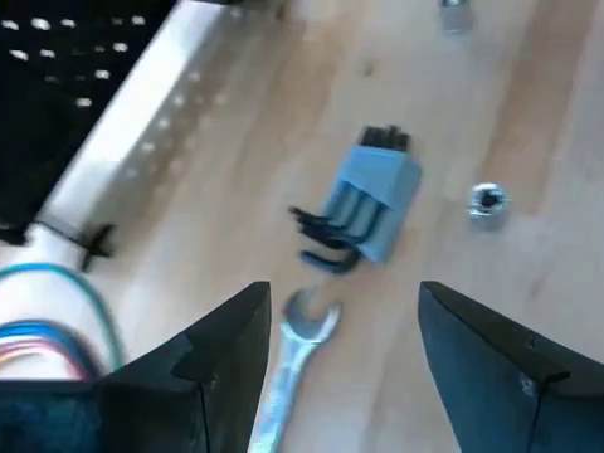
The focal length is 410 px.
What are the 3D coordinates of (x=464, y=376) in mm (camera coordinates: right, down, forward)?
(32, 30, 80)

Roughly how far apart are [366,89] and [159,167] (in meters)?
0.160

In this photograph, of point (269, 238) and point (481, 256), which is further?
point (269, 238)

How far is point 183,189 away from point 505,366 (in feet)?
0.827

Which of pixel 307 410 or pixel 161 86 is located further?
pixel 161 86

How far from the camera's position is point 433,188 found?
0.208 meters

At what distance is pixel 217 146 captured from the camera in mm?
285

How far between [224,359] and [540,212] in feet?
0.560

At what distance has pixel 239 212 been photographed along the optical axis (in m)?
0.256

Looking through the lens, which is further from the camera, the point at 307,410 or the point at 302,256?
the point at 302,256

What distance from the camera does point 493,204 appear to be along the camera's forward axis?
0.174m

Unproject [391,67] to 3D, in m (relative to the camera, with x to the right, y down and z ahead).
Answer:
(0.055, -0.097, 0.246)

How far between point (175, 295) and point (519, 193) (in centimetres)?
20.1

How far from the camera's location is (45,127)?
0.293 metres

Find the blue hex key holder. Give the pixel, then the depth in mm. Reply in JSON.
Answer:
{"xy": [370, 199], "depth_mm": 205}

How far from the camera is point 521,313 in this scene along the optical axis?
17.2 centimetres

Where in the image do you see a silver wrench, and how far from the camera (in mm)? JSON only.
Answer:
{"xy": [291, 346], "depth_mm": 206}

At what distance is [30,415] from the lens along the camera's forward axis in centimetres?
3.6

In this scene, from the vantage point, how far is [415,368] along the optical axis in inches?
7.17
